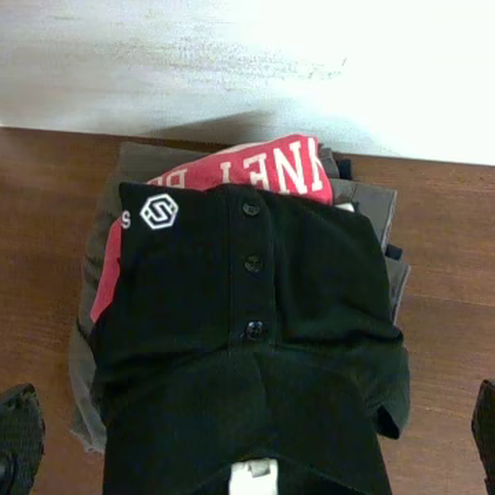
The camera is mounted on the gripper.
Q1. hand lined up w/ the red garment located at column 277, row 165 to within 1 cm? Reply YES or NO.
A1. NO

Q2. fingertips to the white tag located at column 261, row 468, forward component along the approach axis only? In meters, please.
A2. Estimated 0.117 m.

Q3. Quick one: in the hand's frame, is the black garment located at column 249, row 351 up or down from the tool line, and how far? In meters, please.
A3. The gripper should go 0.100 m down.

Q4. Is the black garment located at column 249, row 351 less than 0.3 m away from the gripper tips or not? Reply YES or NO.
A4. YES

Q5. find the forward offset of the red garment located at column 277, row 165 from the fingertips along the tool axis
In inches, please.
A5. 10.5 in from the fingertips.

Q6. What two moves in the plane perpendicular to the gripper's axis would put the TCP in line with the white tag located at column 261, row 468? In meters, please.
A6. It's 0.001 m right and 0.172 m down in the gripper's frame.

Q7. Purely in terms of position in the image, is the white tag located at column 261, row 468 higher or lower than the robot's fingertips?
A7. The white tag located at column 261, row 468 is lower in the image.

